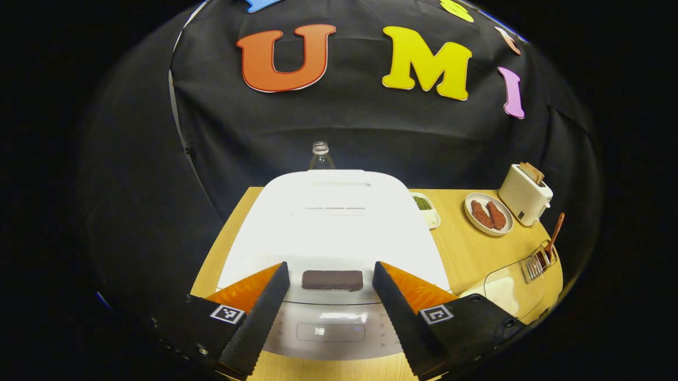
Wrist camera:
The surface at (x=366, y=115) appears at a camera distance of 53.2 cm.
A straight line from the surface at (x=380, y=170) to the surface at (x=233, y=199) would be 62.7 cm long.
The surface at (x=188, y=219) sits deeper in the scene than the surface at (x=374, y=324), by 43.5 cm.
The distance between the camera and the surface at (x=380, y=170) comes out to 66.1 cm.
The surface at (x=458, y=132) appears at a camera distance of 54.9 cm.
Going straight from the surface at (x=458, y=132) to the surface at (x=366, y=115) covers 36.8 cm.
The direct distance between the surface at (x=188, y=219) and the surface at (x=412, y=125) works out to 94.8 cm.
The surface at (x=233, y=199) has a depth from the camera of 69.4 cm.
